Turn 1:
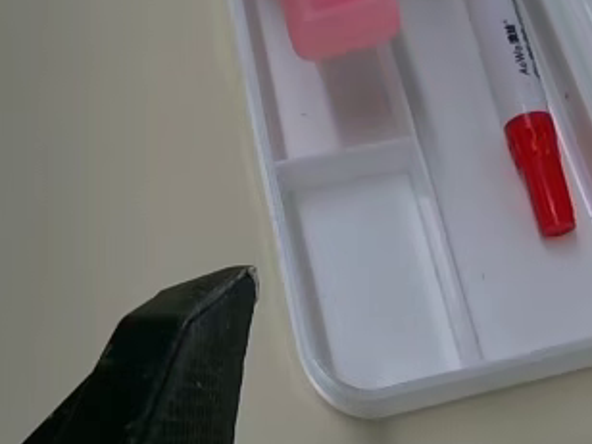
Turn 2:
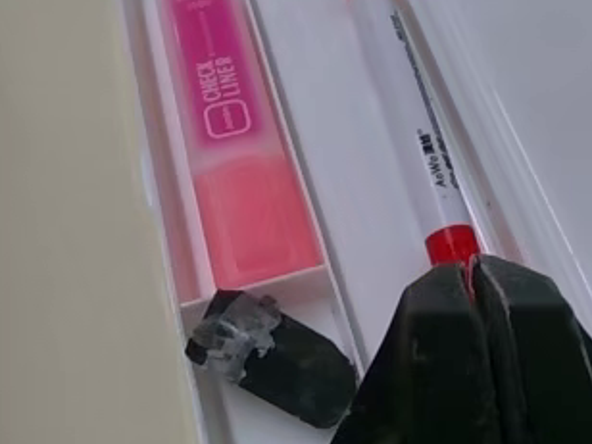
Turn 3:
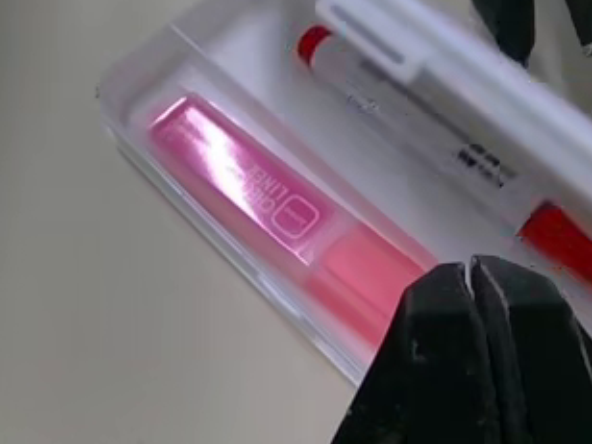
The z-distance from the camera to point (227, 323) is 0.22 metres.
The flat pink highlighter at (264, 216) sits 0.23 metres from the camera.
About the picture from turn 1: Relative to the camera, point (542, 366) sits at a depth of 0.17 metres.
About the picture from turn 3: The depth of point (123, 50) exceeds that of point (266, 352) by 0.05 metres.
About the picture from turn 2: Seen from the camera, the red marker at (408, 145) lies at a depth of 0.20 metres.
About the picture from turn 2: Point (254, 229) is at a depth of 0.19 metres.
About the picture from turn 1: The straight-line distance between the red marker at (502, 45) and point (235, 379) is 0.14 metres.
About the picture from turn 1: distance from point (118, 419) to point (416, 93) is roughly 0.16 metres
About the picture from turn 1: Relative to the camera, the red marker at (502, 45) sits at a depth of 0.20 metres.
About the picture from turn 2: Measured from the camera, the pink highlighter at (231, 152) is 0.20 metres away.
